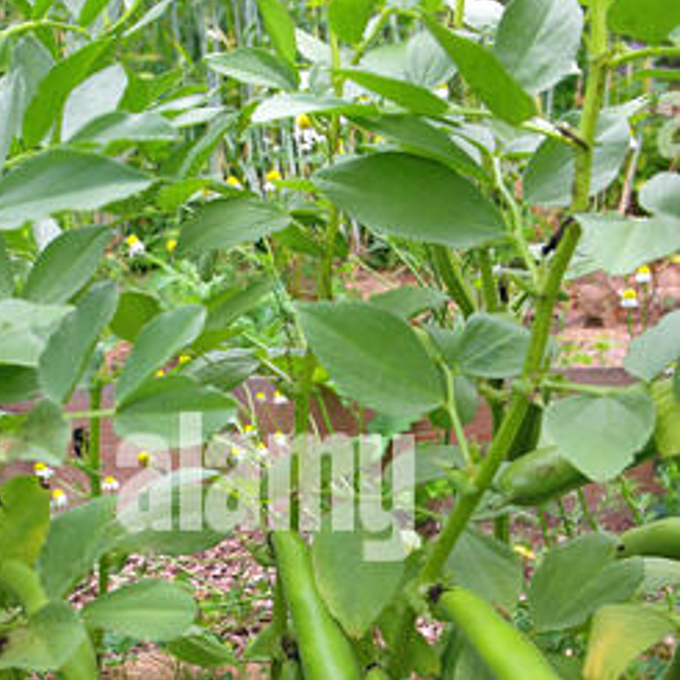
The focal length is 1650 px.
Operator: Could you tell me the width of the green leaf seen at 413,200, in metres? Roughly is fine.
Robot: Approximately 0.03 m.
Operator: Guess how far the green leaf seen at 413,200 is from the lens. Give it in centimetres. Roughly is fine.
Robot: Approximately 69 cm.
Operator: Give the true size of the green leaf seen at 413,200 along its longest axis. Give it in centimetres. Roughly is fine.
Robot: Approximately 8 cm.
